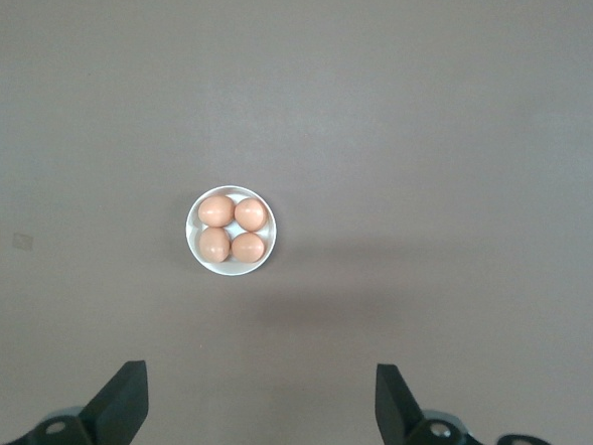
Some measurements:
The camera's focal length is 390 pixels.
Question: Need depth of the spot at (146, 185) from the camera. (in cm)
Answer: It's about 55 centimeters away.

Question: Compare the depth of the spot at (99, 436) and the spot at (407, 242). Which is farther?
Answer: That's the spot at (407, 242).

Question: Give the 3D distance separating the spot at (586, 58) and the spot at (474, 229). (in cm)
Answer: About 27 centimeters, straight-line.

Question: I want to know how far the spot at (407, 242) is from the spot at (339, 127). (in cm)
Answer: About 19 centimeters, straight-line.

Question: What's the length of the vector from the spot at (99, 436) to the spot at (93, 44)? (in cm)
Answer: It comes to 56 centimeters.

